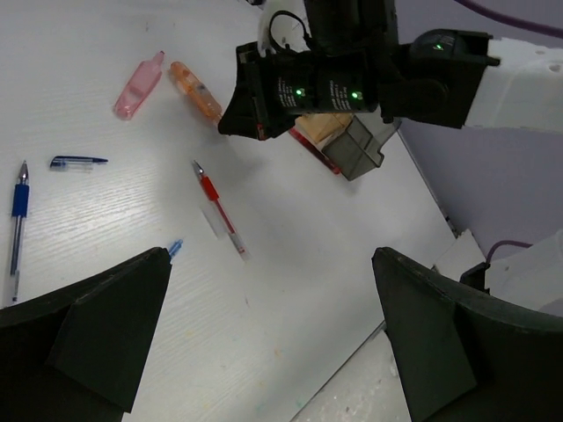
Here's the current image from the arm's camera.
Counting the blue pen @ x=22, y=188 and the red pen @ x=204, y=179, how many lie further right in the image than the red pen @ x=204, y=179: none or one? Answer: none
In a mirror-image copy of this picture, where would the blue pen @ x=22, y=188 be relative to the red pen @ x=204, y=179: right or left? Answer: right
